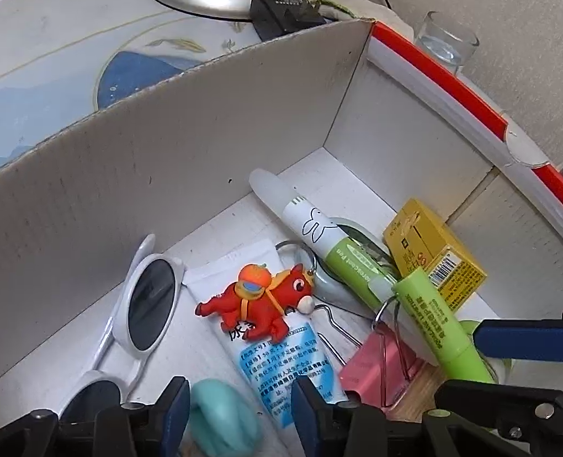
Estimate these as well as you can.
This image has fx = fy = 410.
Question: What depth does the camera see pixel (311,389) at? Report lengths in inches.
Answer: 4.7 inches

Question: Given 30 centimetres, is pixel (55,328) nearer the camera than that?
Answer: Yes

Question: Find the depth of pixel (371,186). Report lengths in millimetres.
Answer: 282 millimetres

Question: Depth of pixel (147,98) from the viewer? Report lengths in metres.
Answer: 0.134 metres

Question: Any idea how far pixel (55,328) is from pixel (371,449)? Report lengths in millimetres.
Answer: 163 millimetres

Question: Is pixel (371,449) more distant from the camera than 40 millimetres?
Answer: Yes

